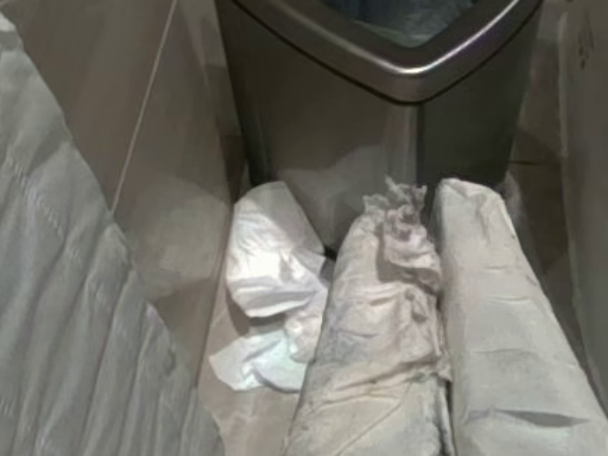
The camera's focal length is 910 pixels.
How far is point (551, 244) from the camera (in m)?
0.888
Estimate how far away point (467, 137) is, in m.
0.707
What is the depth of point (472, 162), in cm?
73.8
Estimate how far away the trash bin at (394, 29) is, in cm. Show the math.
True size ~ 25.5 cm
Edge pixels: (228, 64), (540, 0)
Size in pixels = sqrt((540 - 228)**2 + (64 - 0)**2) = 318 px
Distance from the camera = focal length * true size / size in pixels = 910 * 25.5 / 318 = 73.0 cm
